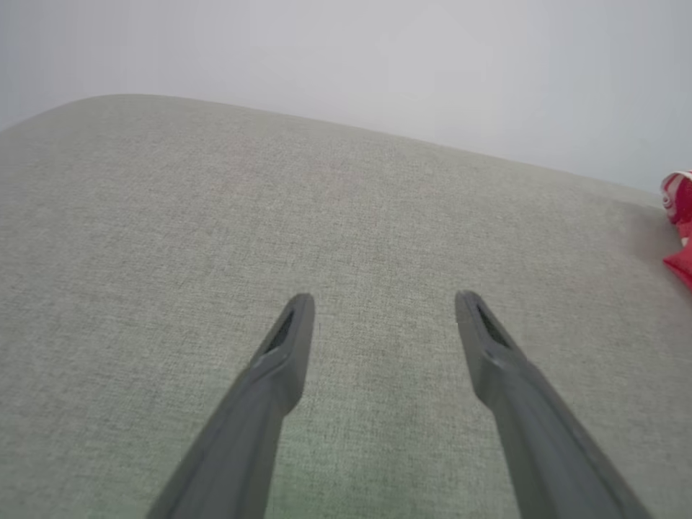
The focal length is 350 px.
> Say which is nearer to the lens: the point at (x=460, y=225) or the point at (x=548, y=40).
point at (x=460, y=225)
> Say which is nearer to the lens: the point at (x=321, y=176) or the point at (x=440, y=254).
point at (x=440, y=254)
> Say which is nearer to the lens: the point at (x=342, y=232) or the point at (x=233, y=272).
point at (x=233, y=272)
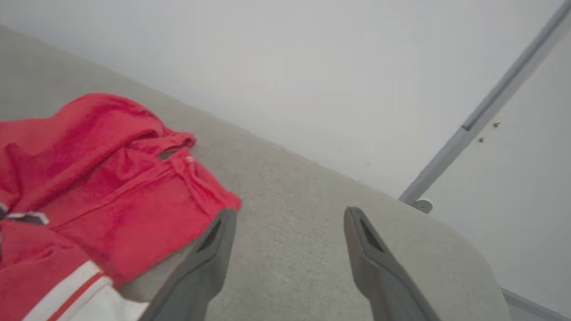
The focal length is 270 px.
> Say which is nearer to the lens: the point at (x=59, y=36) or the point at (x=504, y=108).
point at (x=504, y=108)
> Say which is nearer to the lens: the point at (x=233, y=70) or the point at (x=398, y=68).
point at (x=398, y=68)
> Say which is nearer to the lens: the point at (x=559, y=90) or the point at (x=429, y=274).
point at (x=429, y=274)
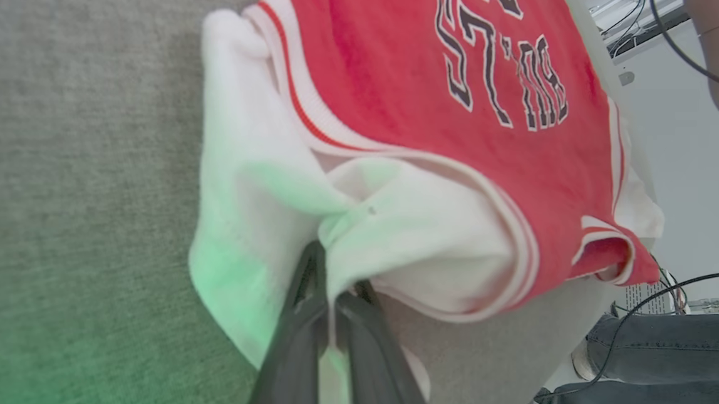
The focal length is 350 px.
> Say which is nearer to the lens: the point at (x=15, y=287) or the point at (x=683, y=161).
point at (x=15, y=287)
